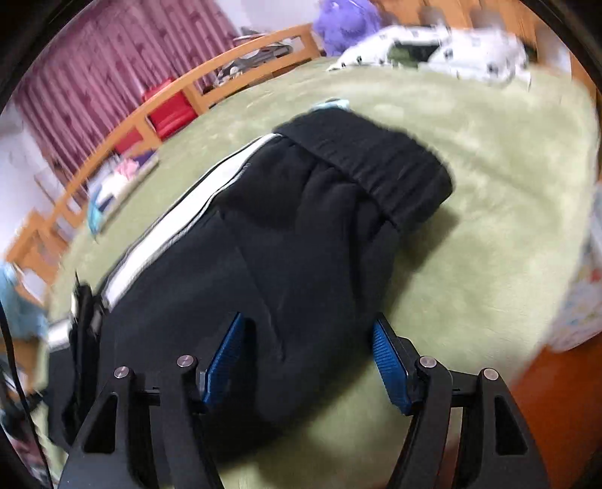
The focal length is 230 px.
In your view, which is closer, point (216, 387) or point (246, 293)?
point (216, 387)

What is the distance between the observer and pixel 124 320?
0.155m

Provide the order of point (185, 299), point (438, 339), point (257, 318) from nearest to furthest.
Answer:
point (438, 339) → point (257, 318) → point (185, 299)

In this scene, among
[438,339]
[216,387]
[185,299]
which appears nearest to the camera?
[216,387]

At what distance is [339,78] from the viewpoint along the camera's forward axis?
1.578 ft

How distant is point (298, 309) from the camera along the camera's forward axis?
10.6cm

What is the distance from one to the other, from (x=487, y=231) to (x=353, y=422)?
0.426ft

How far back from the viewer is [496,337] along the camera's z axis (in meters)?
0.079

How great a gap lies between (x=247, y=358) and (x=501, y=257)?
0.490 feet

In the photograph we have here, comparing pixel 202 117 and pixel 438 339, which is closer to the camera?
pixel 438 339

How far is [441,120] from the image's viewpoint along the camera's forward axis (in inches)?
7.65

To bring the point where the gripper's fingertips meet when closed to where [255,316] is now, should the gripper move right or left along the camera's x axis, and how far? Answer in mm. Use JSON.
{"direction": "left", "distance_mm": 27}

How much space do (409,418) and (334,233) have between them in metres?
0.095

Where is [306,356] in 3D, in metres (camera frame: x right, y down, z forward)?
(0.001, 0.044, 0.096)

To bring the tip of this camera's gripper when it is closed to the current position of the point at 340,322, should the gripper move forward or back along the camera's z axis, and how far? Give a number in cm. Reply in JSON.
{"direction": "back", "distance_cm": 3.0}

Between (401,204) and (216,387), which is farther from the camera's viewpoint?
(401,204)

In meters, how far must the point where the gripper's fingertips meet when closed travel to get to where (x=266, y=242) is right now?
0.051

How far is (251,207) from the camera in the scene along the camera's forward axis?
144 millimetres

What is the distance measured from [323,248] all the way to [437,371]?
7.5cm

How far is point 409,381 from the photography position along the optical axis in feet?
0.207

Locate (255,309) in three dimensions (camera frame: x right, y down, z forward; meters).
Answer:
(-0.026, 0.028, 0.118)

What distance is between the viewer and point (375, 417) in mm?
83

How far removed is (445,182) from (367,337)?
0.092m

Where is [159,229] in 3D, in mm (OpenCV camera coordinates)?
(-146, -27, 198)

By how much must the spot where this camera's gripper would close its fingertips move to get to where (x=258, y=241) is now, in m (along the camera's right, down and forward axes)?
(-0.029, -0.046, 0.008)

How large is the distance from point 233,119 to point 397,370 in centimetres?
68.4

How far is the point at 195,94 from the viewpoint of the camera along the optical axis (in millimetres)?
765
